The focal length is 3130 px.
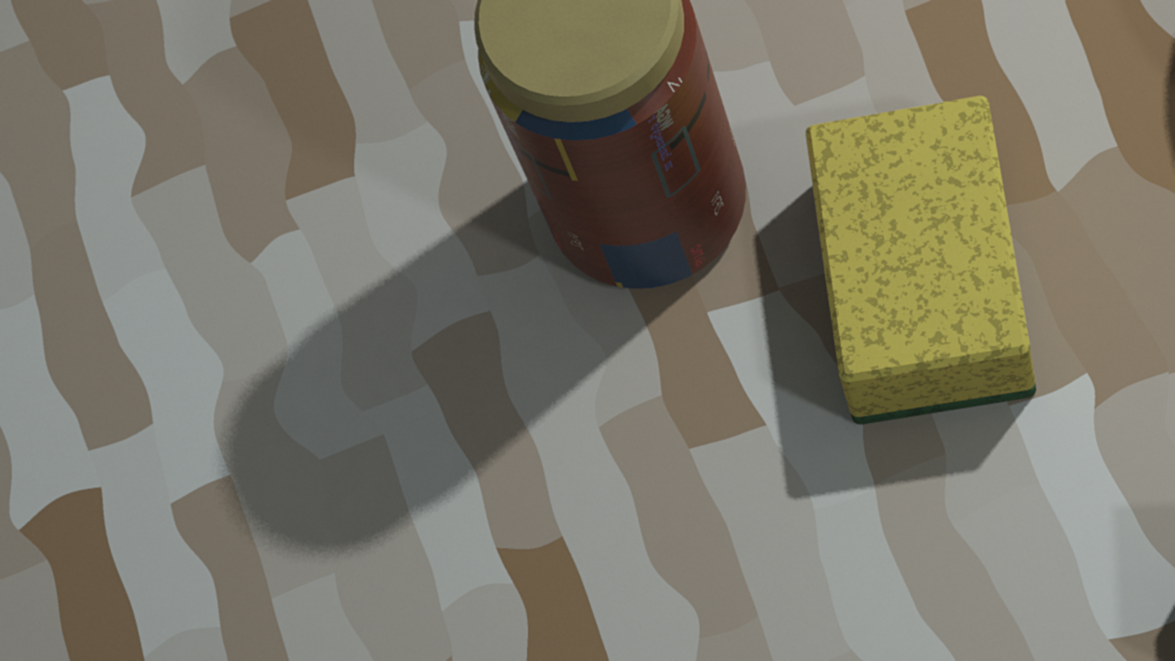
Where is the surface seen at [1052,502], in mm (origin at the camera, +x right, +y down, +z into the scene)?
(151, 56, 1016)

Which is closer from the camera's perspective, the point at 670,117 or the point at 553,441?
the point at 670,117

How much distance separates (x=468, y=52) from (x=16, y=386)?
0.200 meters

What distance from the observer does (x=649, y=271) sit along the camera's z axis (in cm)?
105.6

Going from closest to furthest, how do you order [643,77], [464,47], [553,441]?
[643,77]
[553,441]
[464,47]

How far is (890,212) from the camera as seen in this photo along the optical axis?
3.362ft

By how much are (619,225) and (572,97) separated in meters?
0.081

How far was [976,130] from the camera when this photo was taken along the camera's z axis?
103.1 centimetres

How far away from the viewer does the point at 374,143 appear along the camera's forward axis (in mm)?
1118

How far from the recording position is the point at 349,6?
114.3cm

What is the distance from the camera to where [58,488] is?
1086mm

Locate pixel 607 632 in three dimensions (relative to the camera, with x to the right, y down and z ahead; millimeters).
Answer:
(6, 99, 1027)

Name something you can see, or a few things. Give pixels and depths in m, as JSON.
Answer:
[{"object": "sponge", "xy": [919, 261], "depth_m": 1.016}]

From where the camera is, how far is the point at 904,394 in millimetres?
1019

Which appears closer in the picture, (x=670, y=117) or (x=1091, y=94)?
(x=670, y=117)

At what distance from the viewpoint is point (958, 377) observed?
101.1 centimetres

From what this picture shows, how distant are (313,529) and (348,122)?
0.508 ft

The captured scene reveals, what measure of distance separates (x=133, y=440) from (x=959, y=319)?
292 mm
